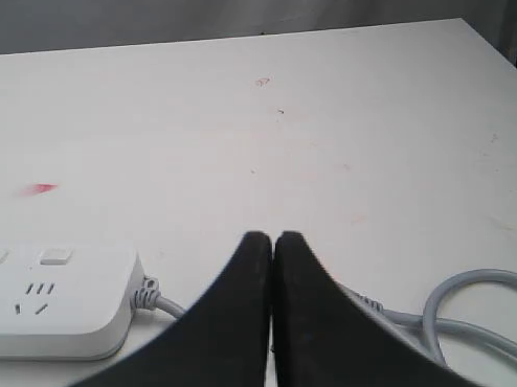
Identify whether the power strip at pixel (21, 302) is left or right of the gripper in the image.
left
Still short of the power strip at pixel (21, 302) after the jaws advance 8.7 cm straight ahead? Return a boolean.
true
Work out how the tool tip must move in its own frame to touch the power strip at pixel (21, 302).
left by 14.0 cm / down by 11.4 cm / forward by 15.0 cm
